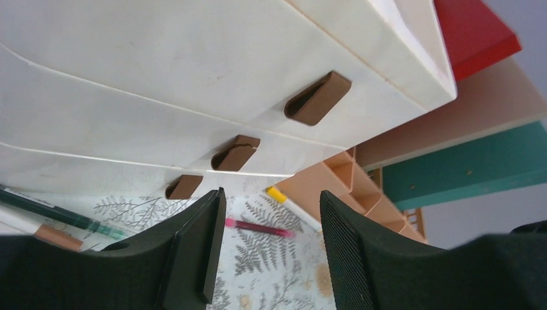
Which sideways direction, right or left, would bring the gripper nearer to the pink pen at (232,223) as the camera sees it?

left

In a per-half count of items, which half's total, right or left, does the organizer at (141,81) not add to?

right

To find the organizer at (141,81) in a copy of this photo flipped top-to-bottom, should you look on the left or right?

left

